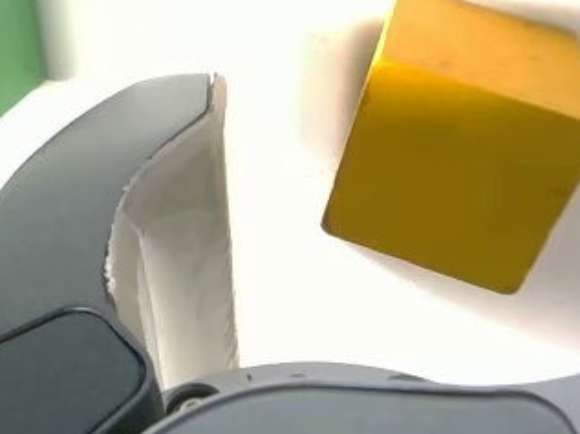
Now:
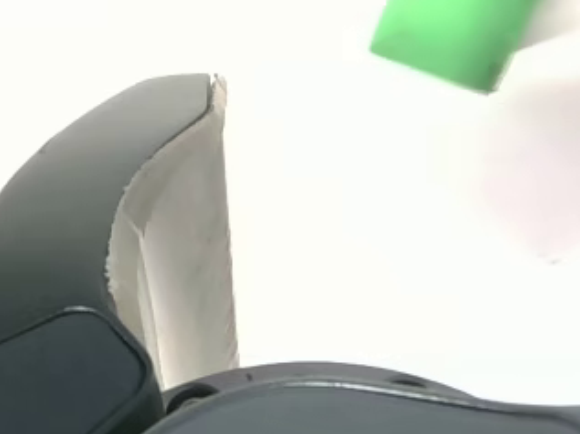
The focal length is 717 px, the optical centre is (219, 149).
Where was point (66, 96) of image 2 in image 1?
out of view
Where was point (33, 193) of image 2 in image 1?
on the gripper
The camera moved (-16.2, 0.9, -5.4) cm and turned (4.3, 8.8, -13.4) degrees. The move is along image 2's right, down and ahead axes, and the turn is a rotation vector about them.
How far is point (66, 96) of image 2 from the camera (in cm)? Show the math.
Same point in image 1: out of view, so can't triangulate
Depth by eye ≈ 29.2 cm
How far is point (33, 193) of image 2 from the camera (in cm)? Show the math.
Same point in image 1: it moves with the camera, so can't triangulate
Depth by eye ≈ 9.0 cm
